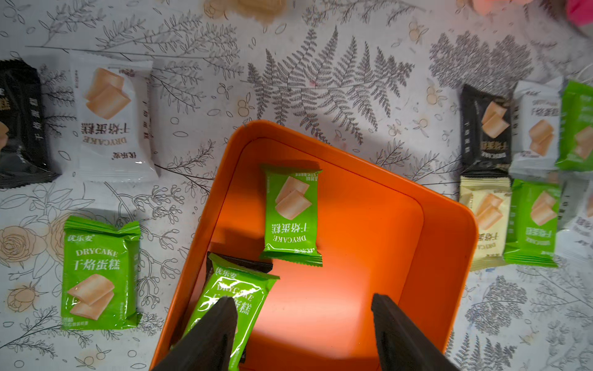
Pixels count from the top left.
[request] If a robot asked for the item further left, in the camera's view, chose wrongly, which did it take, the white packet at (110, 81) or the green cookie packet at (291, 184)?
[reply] The green cookie packet
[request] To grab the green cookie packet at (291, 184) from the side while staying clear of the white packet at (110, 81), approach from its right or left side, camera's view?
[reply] Right
